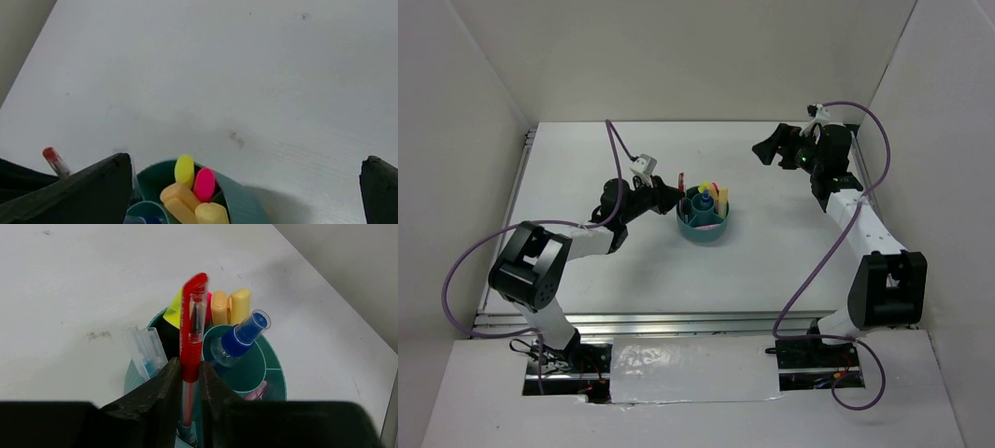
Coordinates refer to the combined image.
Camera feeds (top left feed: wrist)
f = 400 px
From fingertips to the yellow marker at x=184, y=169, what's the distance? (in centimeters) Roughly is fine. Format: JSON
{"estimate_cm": 19}
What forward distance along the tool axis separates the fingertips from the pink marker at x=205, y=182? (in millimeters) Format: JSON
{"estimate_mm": 83}
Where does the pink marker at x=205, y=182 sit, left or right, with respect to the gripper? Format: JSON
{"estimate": "left"}
